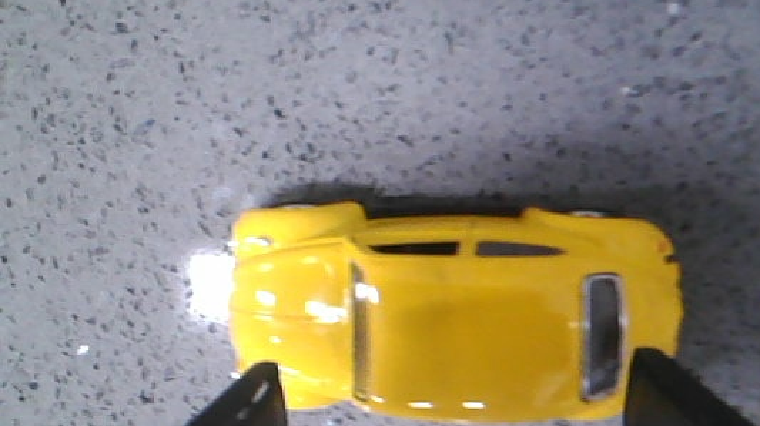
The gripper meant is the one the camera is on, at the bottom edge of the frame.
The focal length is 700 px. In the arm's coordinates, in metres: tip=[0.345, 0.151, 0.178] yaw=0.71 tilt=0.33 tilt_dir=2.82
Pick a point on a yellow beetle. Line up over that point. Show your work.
Yellow beetle: at (442, 318)
Spot straight below the gripper: (490, 364)
Error right in the image: about -0.010 m
Error up in the image: about 0.010 m
Image right, in the arm's axes = (cos(yaw), sin(yaw)) = (cos(0.71), sin(0.71)) = (0.758, 0.652)
Image up, in the arm's axes = (-sin(yaw), cos(yaw)) = (-0.652, 0.758)
Move = error right * image right + error up * image up = -0.010 * (0.758, 0.652) + 0.010 * (-0.652, 0.758) = (-0.014, 0.001) m
New position = tip + move = (0.345, 0.151) + (-0.014, 0.001) = (0.331, 0.152) m
Length of the move = sqrt((-0.014)^2 + 0.001^2) = 0.014 m
Lined up to begin with (within 0.02 m)? 0.014 < 0.02, so yes
